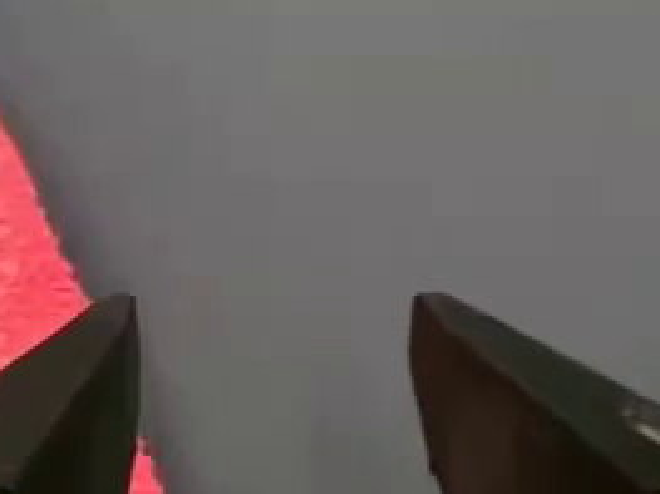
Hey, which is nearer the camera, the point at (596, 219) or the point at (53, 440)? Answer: point at (53, 440)
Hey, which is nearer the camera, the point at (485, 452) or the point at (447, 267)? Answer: point at (485, 452)
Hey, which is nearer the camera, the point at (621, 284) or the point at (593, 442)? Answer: point at (593, 442)
